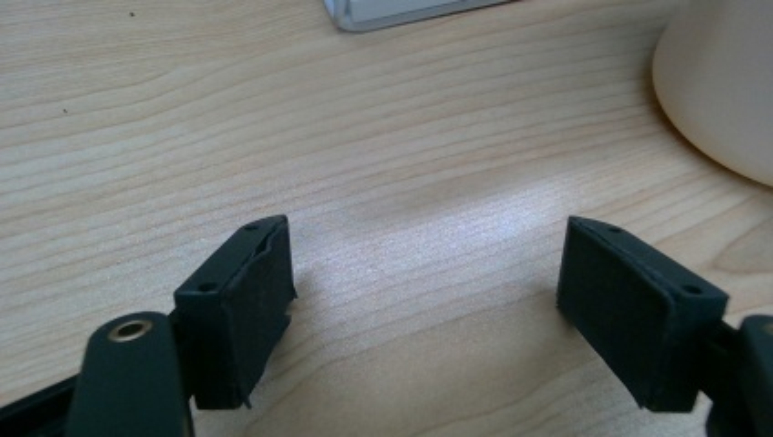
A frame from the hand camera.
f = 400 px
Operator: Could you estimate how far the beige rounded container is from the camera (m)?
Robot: 0.113m.
